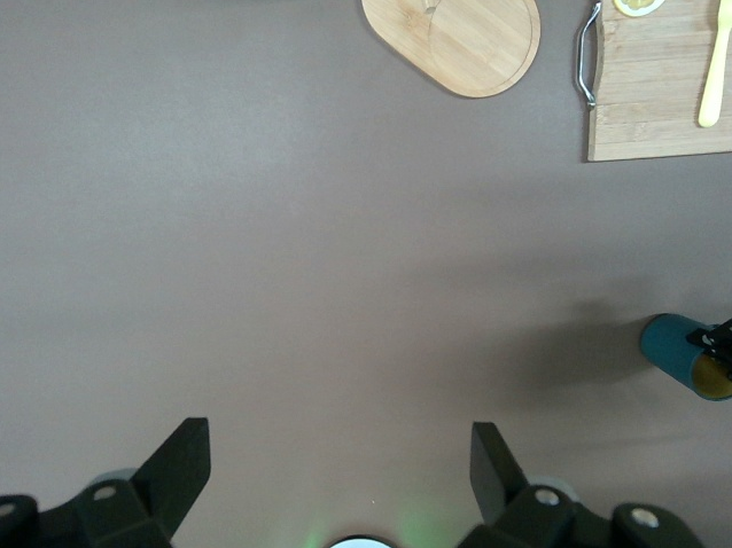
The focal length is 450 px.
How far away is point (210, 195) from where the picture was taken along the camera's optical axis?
0.566 m

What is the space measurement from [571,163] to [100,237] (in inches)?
24.10

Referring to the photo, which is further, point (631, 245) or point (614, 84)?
point (631, 245)

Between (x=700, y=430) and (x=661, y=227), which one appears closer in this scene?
(x=661, y=227)

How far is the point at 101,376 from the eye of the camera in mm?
628

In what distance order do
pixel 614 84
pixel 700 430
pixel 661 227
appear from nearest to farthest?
1. pixel 614 84
2. pixel 661 227
3. pixel 700 430

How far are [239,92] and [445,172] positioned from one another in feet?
0.884

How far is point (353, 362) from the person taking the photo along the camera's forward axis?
2.034 feet

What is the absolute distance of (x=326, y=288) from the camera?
0.595 m

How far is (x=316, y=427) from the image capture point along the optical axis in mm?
645

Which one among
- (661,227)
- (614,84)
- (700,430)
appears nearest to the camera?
(614,84)

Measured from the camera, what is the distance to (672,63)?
509mm

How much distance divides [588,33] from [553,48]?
0.040 m

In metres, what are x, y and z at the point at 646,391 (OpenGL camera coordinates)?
(0.403, -0.169, -0.628)

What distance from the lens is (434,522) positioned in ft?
2.247

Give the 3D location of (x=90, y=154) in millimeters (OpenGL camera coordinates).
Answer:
(-344, 149, -554)

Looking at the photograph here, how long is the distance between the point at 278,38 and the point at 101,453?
2.079ft

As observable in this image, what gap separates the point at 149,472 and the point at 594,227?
23.16 inches

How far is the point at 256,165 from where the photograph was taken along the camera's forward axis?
1.826 ft

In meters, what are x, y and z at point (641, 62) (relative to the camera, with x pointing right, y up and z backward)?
(0.319, 0.244, -0.509)

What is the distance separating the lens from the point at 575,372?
62.2 centimetres

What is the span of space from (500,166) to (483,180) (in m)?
0.027

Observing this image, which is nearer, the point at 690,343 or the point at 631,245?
the point at 690,343
